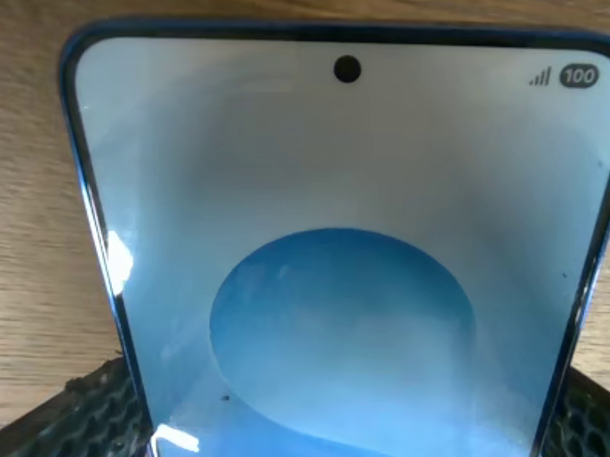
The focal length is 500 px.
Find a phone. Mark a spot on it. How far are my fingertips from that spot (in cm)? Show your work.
Where the fingertips would meet: at (349, 389), depth ≈ 9.5 cm
Phone: at (350, 176), depth ≈ 6.8 cm
Forward = object depth - fingertip depth = 6.8 - 9.5 = -2.7 cm
Right of the fingertips ≈ 0.0 cm
Down from the fingertips ≈ -3.9 cm
Total distance = √(forward² + right² + down²) = √((-2.7)² + 0.0² + (-3.9)²) = 4.7 cm
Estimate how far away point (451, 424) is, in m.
0.088
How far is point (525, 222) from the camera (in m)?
0.071
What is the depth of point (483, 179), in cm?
6.8
